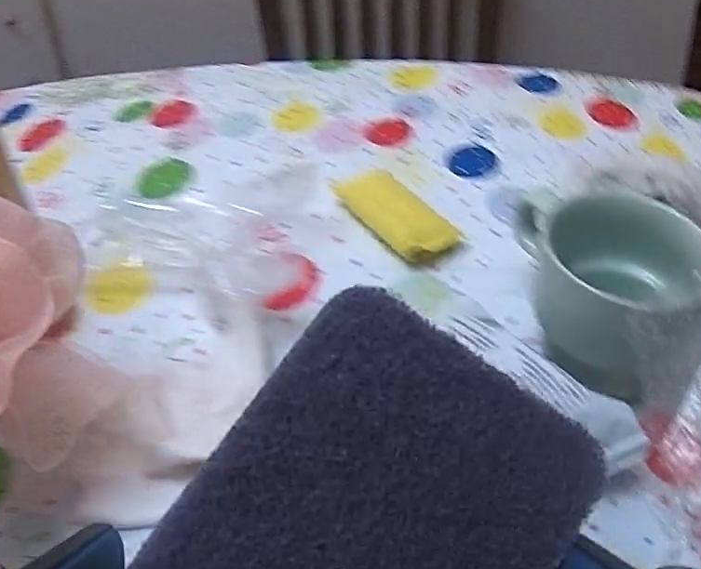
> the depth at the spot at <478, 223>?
443mm
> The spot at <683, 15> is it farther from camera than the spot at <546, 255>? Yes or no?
yes
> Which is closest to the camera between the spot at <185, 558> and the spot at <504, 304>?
the spot at <185, 558>
